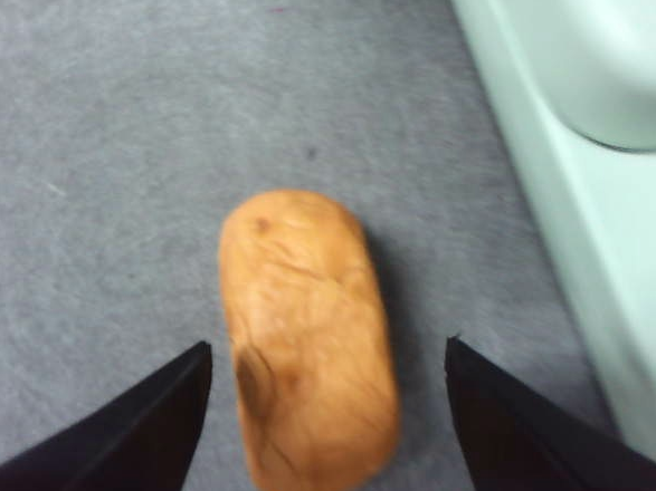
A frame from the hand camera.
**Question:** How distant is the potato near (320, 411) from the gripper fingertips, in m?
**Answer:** 0.017

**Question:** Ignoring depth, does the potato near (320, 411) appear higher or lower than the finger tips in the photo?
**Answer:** lower

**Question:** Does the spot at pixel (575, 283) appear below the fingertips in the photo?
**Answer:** no

